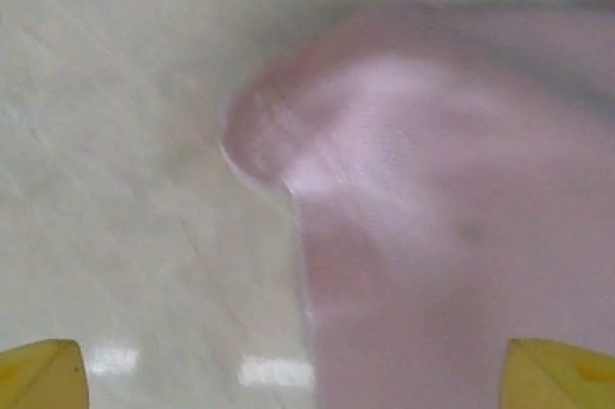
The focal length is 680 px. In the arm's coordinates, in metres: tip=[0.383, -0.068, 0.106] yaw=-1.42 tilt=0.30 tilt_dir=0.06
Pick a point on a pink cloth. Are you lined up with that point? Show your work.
Pink cloth: pixel (609, 171)
Spot straight below the gripper: (282, 201)
Gap right in the picture ≈ 0.088 m
Gap up in the picture ≈ 0.007 m
Picture right, in the arm's axes = (cos(yaw), sin(yaw)) = (cos(-1.42), sin(-1.42)) = (0.150, -0.989)
Picture up, in the arm's axes = (-sin(yaw), cos(yaw)) = (0.989, 0.150)
Move = gap right * picture right + gap up * picture up = 0.088 * (0.150, -0.989) + 0.007 * (0.989, 0.150) = (0.020, -0.086) m
New position = tip + move = (0.383, -0.068) + (0.020, -0.086) = (0.403, -0.154) m
Length of the move = sqrt(0.020^2 + (-0.086)^2) = 0.088 m
Lined up (within 0.02 m)? 0.088 >= 0.02, so no
